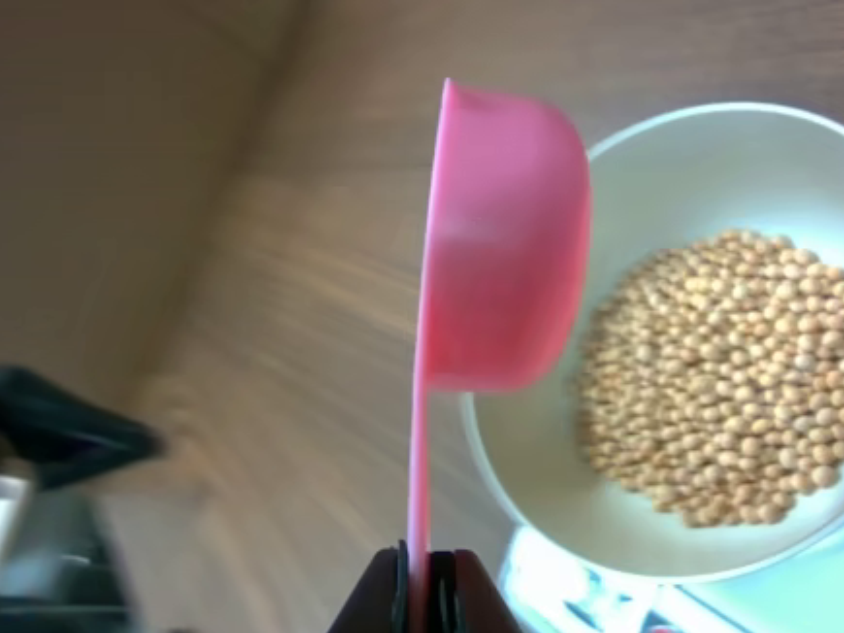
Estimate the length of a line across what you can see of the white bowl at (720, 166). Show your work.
Physical size ≈ 15.4 cm
Opposite edges: (612, 568), (841, 124)
Apparent size = √((841 - 612)² + (568 - 124)²) = 500 px
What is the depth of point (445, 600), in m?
0.08
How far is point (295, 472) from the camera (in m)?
0.54
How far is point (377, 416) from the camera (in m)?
0.48
